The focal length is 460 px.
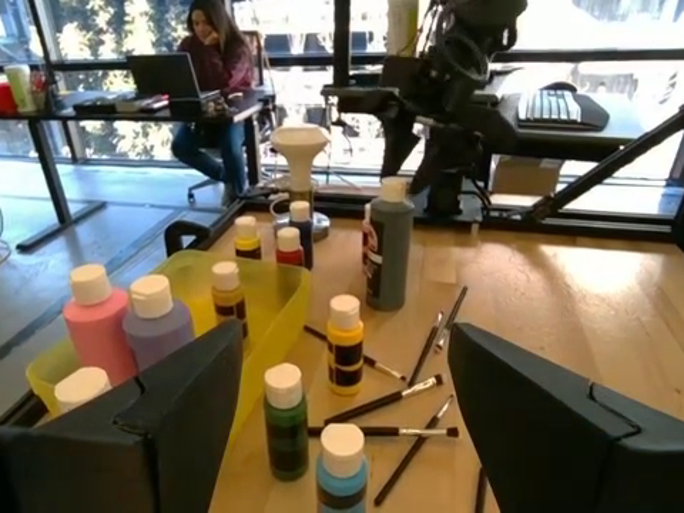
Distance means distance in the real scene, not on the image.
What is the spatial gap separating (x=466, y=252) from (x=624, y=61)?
3072 mm

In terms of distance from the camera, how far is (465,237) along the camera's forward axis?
0.774m

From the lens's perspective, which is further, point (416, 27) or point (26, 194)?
point (26, 194)

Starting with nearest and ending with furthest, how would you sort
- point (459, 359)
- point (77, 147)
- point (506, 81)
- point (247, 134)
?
point (459, 359), point (506, 81), point (247, 134), point (77, 147)

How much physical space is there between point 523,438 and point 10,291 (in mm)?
2666

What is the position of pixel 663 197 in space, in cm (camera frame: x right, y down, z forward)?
(195.7, -36.2, 298.3)

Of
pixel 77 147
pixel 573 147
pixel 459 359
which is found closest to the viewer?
pixel 459 359

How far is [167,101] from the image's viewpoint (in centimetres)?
209.8

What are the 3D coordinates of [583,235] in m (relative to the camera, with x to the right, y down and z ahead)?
(0.387, -0.033, 0.776)

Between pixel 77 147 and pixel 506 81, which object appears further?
pixel 77 147

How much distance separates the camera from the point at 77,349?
0.346 m

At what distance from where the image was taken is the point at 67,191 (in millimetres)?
3345

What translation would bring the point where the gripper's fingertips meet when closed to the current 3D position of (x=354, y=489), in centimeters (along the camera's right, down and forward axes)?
(0.7, 12.6, 17.9)

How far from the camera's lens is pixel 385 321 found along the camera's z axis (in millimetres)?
566

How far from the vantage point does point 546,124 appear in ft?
3.739

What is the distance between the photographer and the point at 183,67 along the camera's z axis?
2102 mm

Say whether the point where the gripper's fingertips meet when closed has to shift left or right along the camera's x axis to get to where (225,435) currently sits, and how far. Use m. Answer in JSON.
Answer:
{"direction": "left", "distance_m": 0.024}

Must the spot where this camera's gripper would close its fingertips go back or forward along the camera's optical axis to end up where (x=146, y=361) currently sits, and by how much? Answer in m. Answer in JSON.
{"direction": "forward", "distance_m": 0.216}

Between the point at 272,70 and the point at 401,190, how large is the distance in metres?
3.105

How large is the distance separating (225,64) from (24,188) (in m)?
2.080

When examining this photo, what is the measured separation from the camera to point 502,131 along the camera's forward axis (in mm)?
456

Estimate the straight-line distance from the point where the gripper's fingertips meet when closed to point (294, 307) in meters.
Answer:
0.388

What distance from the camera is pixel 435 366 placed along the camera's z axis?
49.4 centimetres

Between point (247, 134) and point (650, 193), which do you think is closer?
point (247, 134)

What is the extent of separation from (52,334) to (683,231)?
6.940 feet

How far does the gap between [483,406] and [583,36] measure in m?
3.592

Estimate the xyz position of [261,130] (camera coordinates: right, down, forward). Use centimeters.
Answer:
(-43.2, -67.0, 242.9)
